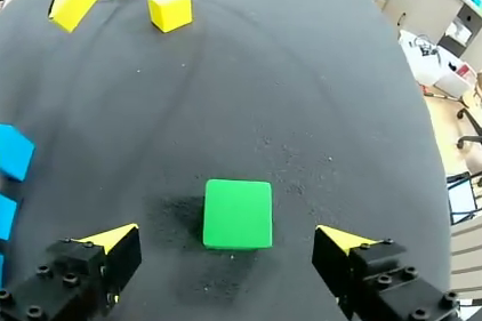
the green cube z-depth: 0.11 m
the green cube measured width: 0.03 m
